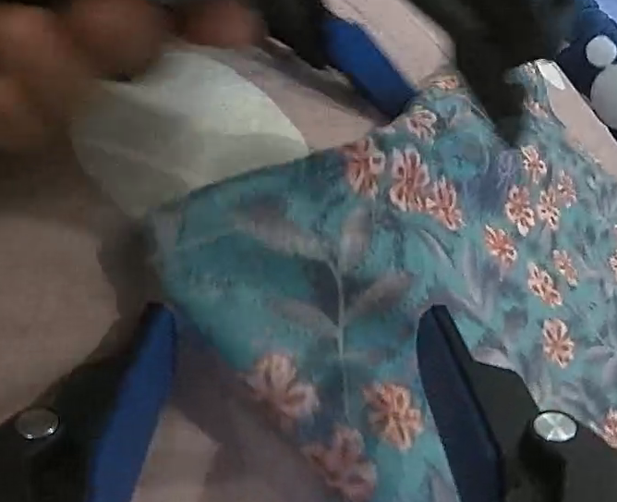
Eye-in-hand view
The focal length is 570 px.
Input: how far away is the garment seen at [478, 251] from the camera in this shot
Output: The estimated depth of the garment seen at [478, 251] from the camera is 17.3cm.
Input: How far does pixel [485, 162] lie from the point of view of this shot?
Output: The picture puts pixel [485, 162] at a depth of 19.6cm.
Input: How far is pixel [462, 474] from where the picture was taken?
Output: The scene depth at pixel [462, 474] is 8.9cm.
